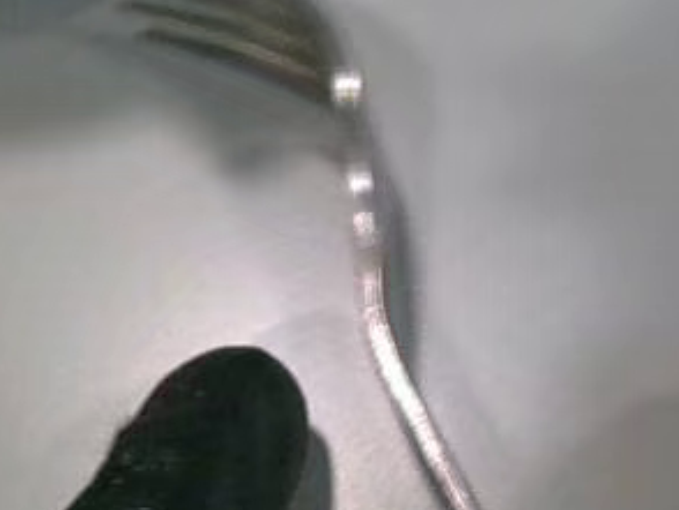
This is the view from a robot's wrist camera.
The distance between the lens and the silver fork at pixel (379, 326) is 11.4 centimeters.
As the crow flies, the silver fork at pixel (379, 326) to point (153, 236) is 3.4 centimeters.
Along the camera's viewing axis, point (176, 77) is 13.9 centimeters out.
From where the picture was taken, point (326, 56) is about 14.1 centimeters away.
